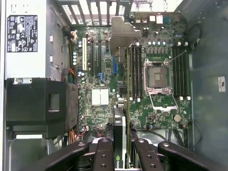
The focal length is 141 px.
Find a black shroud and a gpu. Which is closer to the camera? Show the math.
Black shroud: pixel (39, 107), depth ~ 22.8 cm
Gpu: pixel (120, 139), depth ~ 12.9 cm
Comparison: 12.9 < 22.8
Answer: gpu
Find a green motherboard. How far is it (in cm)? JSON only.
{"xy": [103, 71], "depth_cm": 38.2}
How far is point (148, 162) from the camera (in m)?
0.077
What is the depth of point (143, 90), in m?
0.382
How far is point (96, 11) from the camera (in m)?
0.319
